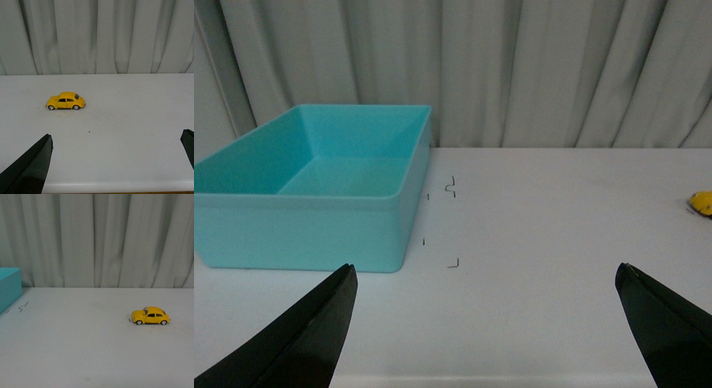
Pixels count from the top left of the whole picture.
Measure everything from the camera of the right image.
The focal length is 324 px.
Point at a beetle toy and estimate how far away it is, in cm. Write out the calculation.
Position in the image: (702, 203)
Endpoints: (700, 192), (700, 214)
Size in pixels = 214 − 192 = 22 px
Real size ≈ 3.4 cm
Depth = focal length × real size / size in pixels = 324 × 3.4 / 22 = 50.1 cm
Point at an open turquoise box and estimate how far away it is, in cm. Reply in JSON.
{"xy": [315, 182], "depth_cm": 54.2}
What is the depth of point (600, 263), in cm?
39.8
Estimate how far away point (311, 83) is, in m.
0.566
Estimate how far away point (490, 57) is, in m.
0.537
